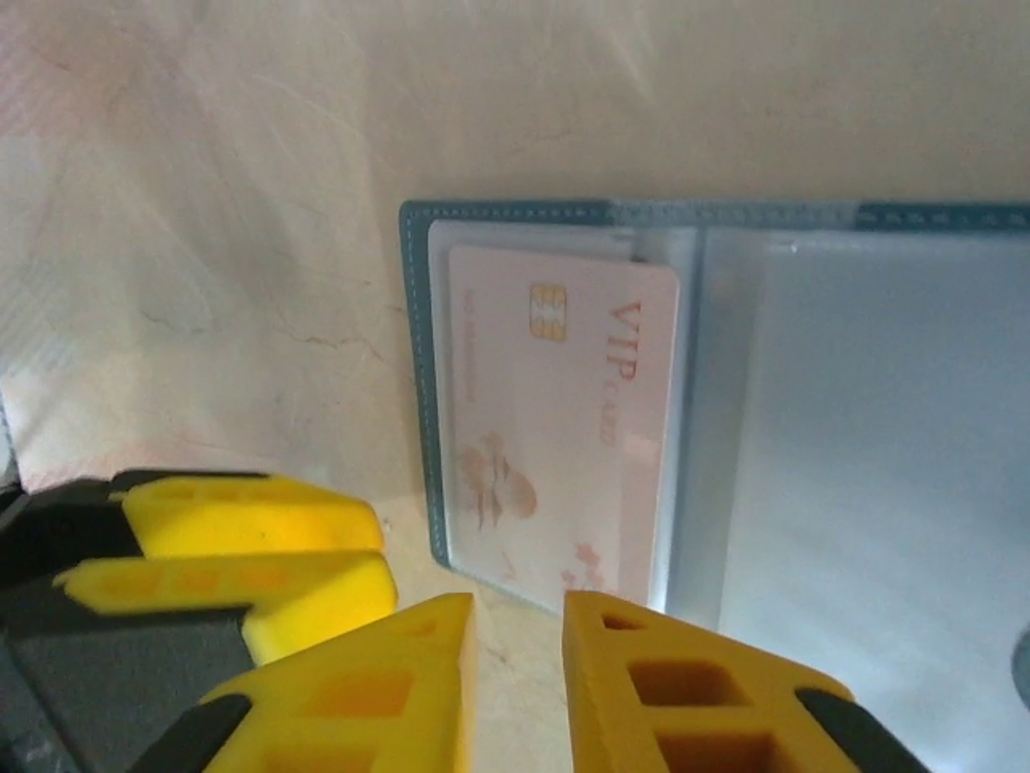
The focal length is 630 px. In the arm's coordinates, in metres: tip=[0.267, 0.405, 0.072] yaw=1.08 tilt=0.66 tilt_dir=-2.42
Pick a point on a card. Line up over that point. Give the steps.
Card: pixel (564, 338)
Going straight down, the gripper lands at: (671, 495)
Gap right in the picture ≈ -0.027 m
Gap up in the picture ≈ 0.032 m
Picture right, in the arm's axes = (cos(yaw), sin(yaw)) = (cos(1.08), sin(1.08)) = (0.471, 0.882)
Picture up, in the arm's axes = (-sin(yaw), cos(yaw)) = (-0.882, 0.471)
Move = gap right · picture right + gap up · picture up = -0.027 · (0.471, 0.882) + 0.032 · (-0.882, 0.471) = (-0.041, -0.009) m
New position = tip + move = (0.267, 0.405) + (-0.041, -0.009) = (0.226, 0.396) m
Distance to move = √((-0.041)² + (-0.009)²) = 0.042 m
Already lined up (within 0.02 m)? 0.042 ≥ 0.02, so no
